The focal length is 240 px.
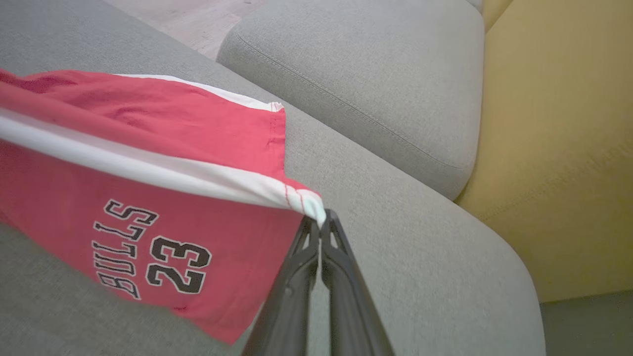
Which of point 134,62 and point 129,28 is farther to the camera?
point 129,28

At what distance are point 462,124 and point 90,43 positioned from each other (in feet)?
1.999

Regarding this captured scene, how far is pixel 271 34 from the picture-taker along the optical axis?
0.445 m

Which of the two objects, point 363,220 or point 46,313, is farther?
point 363,220

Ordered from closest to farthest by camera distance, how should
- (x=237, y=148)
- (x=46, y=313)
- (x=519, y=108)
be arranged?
(x=46, y=313)
(x=237, y=148)
(x=519, y=108)

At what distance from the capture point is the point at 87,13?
30.0cm

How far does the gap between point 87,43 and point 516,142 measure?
660 millimetres

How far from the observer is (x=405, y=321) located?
224mm

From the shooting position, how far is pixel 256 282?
0.457 feet

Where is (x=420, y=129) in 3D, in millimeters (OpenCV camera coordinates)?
(189, -126, 444)

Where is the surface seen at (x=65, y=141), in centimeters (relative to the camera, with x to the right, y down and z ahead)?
(-11.8, -2.7, 11.0)

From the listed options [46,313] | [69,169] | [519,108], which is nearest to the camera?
[69,169]

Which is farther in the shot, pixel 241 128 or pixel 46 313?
pixel 241 128

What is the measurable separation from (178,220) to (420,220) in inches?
10.53

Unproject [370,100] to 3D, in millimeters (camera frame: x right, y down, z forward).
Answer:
(96, -176, 440)

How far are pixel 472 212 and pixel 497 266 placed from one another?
0.173 m

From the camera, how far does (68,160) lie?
0.110m

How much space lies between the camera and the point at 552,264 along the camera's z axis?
0.428m

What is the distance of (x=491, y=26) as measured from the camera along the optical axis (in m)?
1.044

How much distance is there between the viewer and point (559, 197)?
1.153ft

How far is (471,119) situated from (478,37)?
0.544 meters

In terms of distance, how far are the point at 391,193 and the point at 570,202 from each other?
0.922ft

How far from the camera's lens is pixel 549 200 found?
1.193ft
